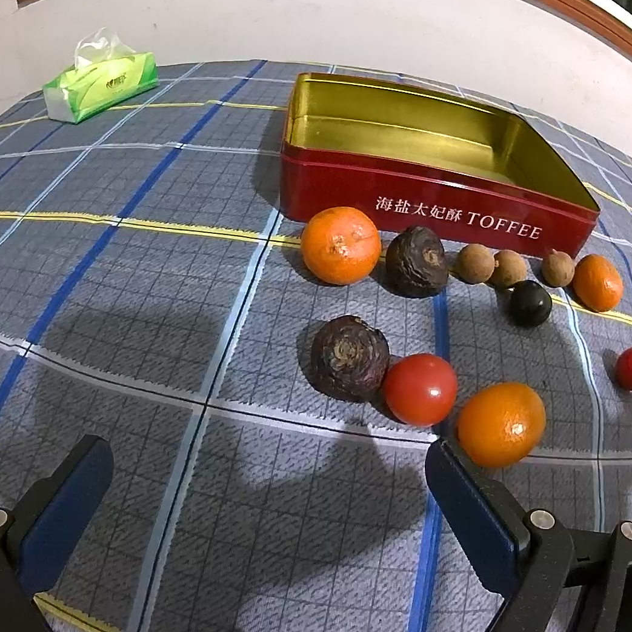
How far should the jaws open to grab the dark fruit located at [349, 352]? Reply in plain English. Something like 3.2 cm.
